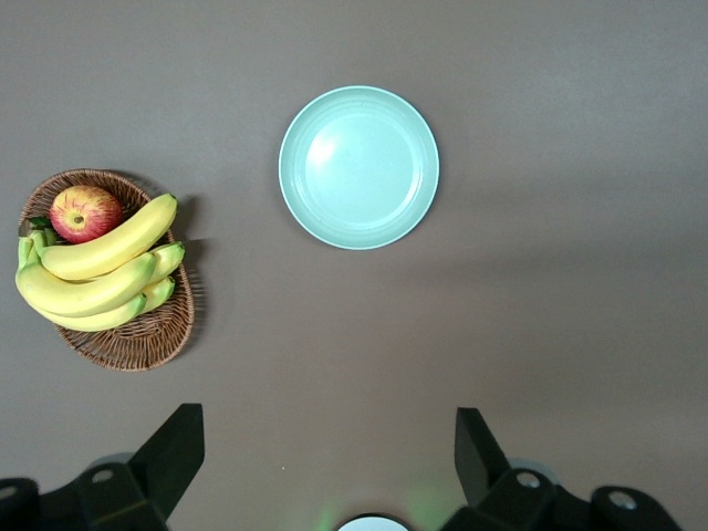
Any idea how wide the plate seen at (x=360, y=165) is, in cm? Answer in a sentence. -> The breadth of the plate seen at (x=360, y=165) is about 19.7 centimeters.
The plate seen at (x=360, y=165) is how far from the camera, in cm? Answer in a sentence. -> The picture puts the plate seen at (x=360, y=165) at a depth of 54.7 centimeters.
